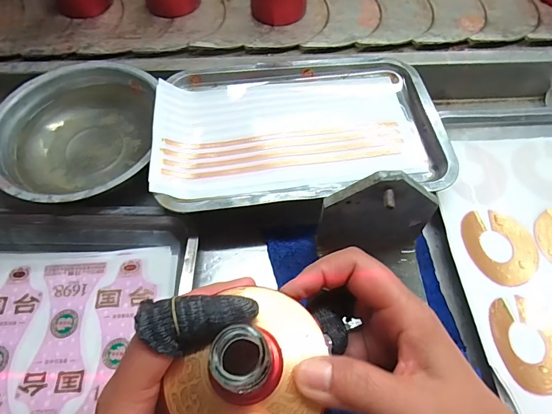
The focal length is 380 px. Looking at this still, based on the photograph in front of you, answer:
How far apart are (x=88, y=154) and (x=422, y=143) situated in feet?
1.263

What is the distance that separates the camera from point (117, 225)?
16.08 inches

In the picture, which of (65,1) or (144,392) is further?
(65,1)

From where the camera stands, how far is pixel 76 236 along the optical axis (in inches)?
16.00

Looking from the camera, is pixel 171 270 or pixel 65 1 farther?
pixel 65 1

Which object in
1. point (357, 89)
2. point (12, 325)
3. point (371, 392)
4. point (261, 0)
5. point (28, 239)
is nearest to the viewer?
point (371, 392)

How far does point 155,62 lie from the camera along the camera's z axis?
49.0 cm

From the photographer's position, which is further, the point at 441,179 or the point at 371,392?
the point at 441,179

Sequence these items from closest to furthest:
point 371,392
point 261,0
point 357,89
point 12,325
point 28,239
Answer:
1. point 371,392
2. point 12,325
3. point 28,239
4. point 357,89
5. point 261,0

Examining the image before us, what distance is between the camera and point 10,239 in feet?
1.333

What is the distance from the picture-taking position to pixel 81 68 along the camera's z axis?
478 millimetres

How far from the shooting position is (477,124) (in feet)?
1.564

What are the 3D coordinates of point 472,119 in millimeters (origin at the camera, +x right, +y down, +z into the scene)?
(245, -109, 476)

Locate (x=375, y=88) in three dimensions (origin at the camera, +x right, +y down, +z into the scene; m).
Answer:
(0.120, -0.143, 0.461)

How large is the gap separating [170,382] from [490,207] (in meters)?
0.381

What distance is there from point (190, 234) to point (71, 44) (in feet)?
1.136

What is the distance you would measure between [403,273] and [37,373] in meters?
0.353

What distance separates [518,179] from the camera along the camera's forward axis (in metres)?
0.440

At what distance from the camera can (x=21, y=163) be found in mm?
433

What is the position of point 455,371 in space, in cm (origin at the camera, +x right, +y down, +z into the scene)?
(8.6, 7.9, 18.4)

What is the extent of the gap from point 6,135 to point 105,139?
104 mm

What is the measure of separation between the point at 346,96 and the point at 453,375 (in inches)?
13.72

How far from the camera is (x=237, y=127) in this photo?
0.431m
